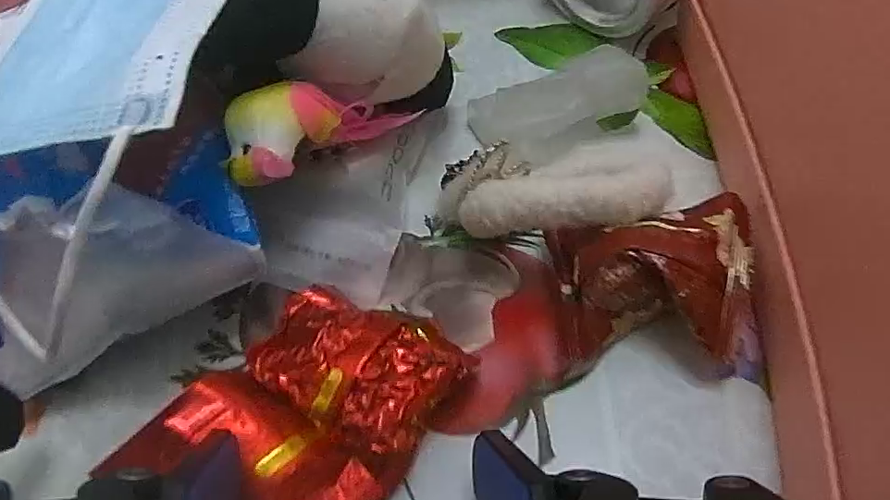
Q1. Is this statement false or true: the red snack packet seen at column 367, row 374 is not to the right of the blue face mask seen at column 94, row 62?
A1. false

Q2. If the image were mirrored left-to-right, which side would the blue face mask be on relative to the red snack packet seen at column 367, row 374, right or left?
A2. right

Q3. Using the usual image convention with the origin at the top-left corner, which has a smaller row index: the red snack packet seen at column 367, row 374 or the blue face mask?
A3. the blue face mask

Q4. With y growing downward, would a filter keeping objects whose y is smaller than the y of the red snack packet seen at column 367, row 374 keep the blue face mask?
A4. yes

